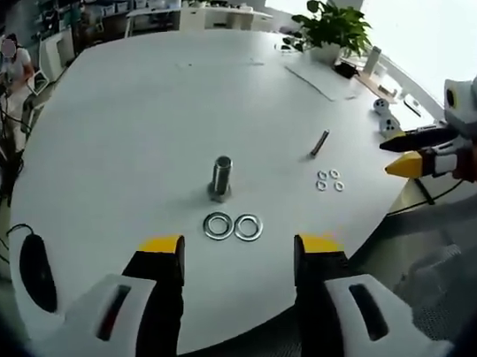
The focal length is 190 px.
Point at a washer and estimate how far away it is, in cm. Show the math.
Position in the image: (217, 216)
Edge pixels: (207, 215), (228, 236)
Size in pixels = √((228 − 207)² + (236 − 215)²) = 30 px
Actual size ≈ 3.6 cm
Distance from the camera = focal length × actual size ÷ size in pixels = 190 × 3.6 ÷ 30 = 22.8 cm
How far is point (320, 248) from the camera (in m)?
0.085
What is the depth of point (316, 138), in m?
0.360
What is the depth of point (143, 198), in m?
0.224
